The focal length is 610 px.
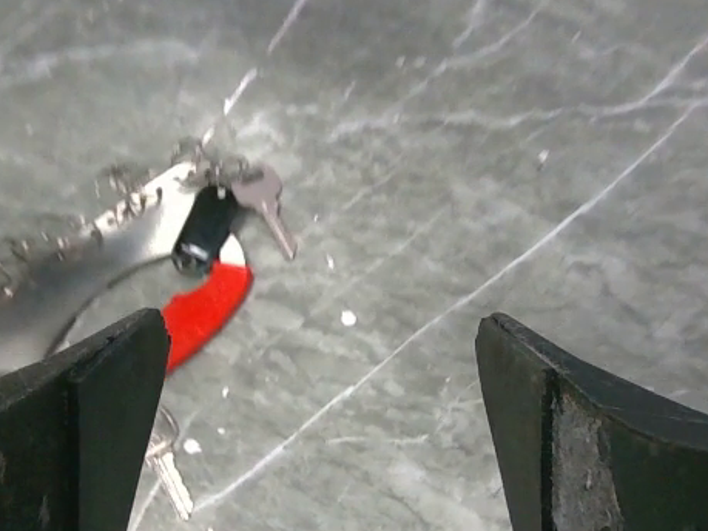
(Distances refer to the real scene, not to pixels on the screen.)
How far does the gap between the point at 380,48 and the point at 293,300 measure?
0.149 m

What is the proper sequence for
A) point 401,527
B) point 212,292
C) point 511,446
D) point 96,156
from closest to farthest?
point 511,446
point 401,527
point 212,292
point 96,156

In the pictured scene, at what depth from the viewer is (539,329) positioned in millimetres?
291

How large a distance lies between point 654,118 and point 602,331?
118mm

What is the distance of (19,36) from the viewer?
0.350 meters

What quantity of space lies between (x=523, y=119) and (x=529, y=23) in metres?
0.060

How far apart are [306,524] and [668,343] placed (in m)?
0.187

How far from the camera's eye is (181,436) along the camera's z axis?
286 mm

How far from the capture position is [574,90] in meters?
0.322

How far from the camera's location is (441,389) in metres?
0.285

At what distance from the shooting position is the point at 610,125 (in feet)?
1.036

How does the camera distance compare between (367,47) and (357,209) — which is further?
(367,47)

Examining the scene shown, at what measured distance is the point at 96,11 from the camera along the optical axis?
351 mm

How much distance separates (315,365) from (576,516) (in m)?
0.211

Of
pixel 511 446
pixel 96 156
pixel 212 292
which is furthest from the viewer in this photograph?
pixel 96 156

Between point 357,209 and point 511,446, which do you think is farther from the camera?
point 357,209

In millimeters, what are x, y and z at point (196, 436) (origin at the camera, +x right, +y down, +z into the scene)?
(-74, 80, 286)

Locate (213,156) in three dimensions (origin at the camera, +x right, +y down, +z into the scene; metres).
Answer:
(-0.075, -0.058, 0.323)

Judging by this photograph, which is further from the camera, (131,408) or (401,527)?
(401,527)

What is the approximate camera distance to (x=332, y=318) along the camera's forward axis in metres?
0.297

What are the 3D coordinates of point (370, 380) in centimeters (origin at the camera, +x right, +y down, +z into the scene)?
(0.8, 5.4, 28.8)

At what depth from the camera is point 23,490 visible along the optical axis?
0.082 metres

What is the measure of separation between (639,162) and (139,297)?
263mm
